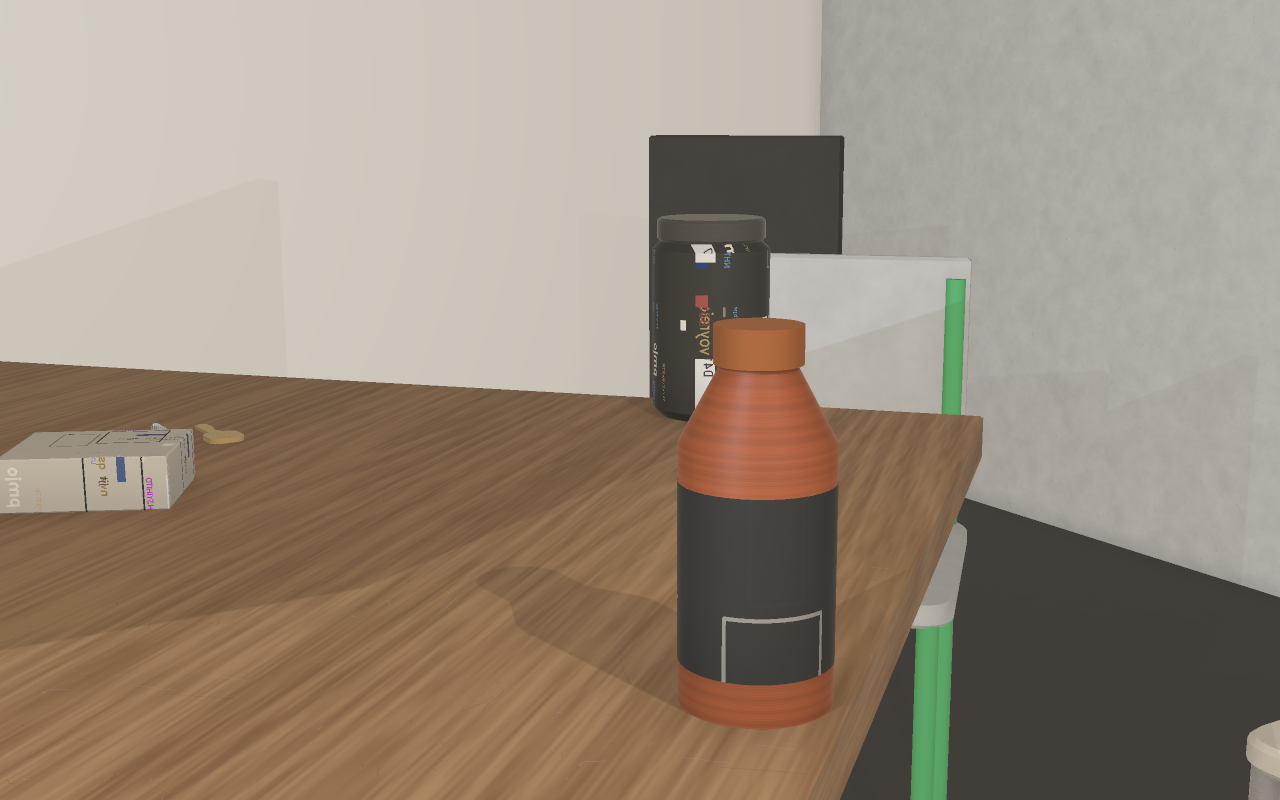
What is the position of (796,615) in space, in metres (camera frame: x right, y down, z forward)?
(0.050, 0.069, 0.478)

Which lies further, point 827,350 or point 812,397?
point 827,350

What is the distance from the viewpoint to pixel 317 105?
3.764 meters

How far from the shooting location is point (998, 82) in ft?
12.733

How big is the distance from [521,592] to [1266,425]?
301.4cm

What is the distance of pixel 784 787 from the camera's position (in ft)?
1.448

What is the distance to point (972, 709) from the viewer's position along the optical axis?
2.680 metres

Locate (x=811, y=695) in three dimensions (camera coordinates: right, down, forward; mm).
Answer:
(56, 97, 487)

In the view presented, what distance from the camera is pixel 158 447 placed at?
0.768 metres

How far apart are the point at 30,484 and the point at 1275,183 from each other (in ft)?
9.874

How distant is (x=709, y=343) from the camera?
94.5cm

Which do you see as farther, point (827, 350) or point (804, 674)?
point (827, 350)

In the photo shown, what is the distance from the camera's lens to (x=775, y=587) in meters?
0.474

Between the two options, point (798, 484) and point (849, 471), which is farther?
point (849, 471)

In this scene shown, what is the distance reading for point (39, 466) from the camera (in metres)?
0.743

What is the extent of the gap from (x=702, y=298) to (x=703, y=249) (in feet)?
0.101

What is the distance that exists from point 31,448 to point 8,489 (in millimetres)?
30
